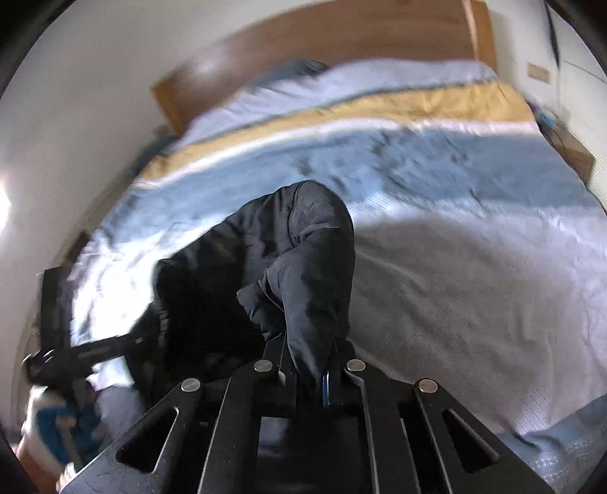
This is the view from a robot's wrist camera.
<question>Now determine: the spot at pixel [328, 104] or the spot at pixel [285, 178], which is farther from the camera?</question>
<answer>the spot at pixel [328, 104]</answer>
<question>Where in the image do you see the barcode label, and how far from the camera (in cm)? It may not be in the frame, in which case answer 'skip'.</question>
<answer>skip</answer>
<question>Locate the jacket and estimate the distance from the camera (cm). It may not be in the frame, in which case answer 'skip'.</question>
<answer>[303, 266], 12.5 centimeters</answer>
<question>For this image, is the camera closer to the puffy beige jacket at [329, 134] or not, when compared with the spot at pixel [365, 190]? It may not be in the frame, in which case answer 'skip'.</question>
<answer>skip</answer>
